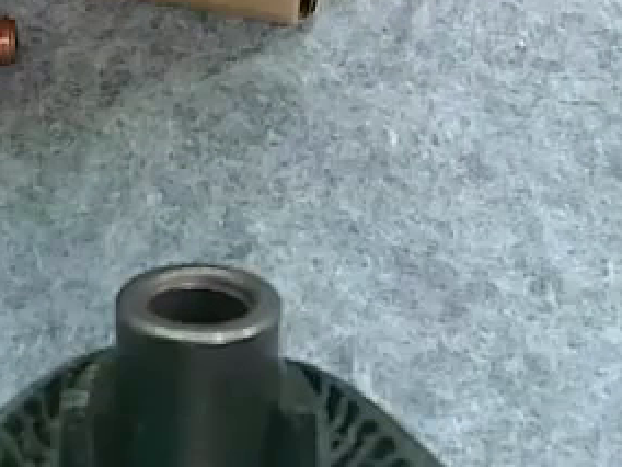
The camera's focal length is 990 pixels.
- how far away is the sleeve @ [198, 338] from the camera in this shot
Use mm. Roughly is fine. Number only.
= 106
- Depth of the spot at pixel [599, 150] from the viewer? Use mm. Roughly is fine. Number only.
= 185
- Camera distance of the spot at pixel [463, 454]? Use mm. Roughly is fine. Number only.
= 166
